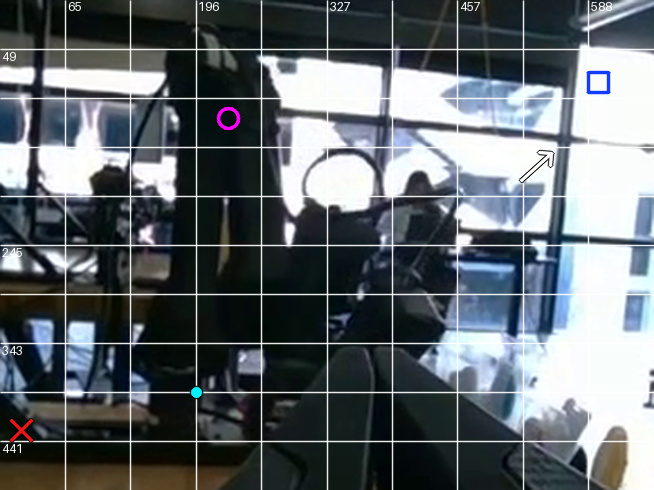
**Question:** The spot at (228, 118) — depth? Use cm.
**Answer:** 64.3 centimetres.

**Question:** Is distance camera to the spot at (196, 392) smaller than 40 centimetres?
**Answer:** Nope.

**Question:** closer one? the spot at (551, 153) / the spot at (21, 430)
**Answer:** The spot at (21, 430).

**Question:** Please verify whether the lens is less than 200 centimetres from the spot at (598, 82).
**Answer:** Nope.

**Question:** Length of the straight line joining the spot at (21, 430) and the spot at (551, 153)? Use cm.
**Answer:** 436.4 centimetres.

